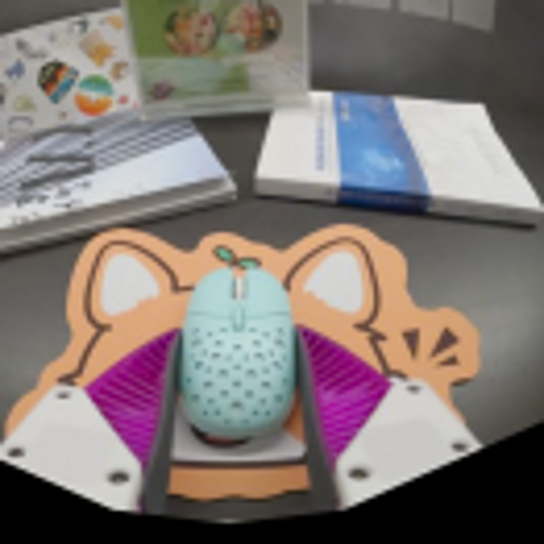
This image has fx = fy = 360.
Is the spot at 89,164 further back in the scene than the spot at 97,309? Answer yes or no. yes
For this image, determine the depth of the spot at 450,350. I need it in millimetres. Reply in plain English. Looks like 209 millimetres.
How far apart, point to point, are the spot at 263,68 and the spot at 450,350 (millimetres)? Reply in plain English. Around 352 millimetres, point to point.
